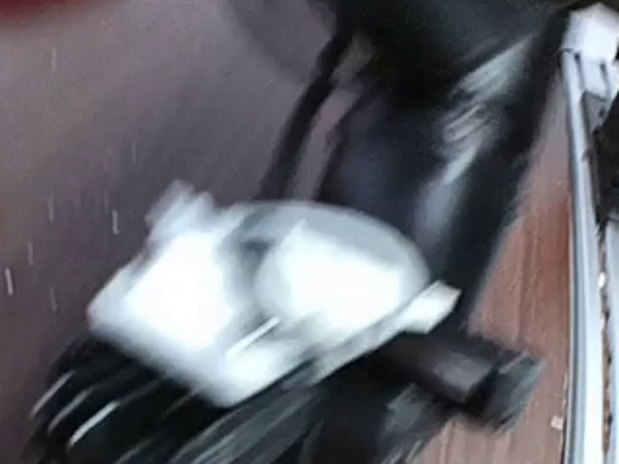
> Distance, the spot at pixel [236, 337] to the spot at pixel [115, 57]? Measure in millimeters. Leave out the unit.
419
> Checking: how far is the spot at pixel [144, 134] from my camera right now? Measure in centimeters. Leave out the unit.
39.9
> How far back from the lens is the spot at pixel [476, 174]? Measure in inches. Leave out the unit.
6.4
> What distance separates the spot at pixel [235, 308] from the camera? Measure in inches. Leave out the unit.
4.3
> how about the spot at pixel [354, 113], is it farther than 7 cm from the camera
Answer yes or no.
yes
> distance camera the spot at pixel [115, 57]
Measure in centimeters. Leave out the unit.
47.0
